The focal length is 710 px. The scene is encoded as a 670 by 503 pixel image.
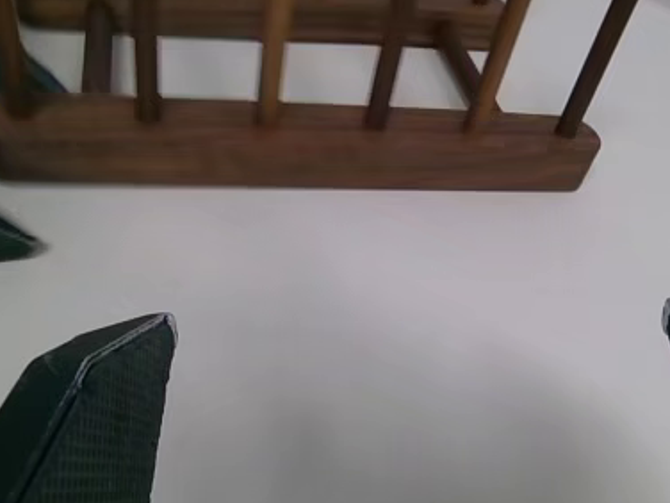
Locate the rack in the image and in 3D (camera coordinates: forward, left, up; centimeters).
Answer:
(284, 132), at (23.2, 1.6, 3.8)

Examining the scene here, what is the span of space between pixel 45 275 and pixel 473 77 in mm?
191

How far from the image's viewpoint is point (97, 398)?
0.246ft

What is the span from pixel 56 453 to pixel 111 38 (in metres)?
0.26

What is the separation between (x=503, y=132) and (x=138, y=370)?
0.19 meters

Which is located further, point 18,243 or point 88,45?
point 88,45

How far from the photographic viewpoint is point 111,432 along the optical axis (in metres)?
0.08

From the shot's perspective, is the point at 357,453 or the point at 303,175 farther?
the point at 303,175

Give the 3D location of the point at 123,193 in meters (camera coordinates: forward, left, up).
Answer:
(0.231, 0.068, 0.019)

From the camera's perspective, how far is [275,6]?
207 millimetres

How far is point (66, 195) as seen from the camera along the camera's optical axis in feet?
0.74

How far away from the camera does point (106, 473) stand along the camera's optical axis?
75 mm

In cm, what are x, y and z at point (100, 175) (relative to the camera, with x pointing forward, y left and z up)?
(23.0, 7.6, 2.4)

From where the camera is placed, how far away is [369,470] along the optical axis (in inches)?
6.23

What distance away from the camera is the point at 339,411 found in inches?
6.67

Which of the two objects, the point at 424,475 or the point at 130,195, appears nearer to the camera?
the point at 424,475

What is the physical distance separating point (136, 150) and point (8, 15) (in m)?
0.05

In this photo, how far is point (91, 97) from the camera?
23.1 centimetres
